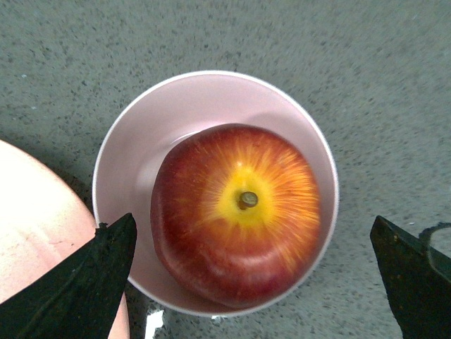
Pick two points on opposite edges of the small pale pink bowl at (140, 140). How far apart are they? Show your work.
True span: about 11.1 cm
Opposite edges: (158, 84), (277, 301)
Span in the image = sqrt((277 - 158)^2 + (301 - 84)^2) = 247 px
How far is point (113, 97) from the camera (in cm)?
18.0
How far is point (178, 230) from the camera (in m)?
0.102
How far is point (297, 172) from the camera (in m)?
0.108
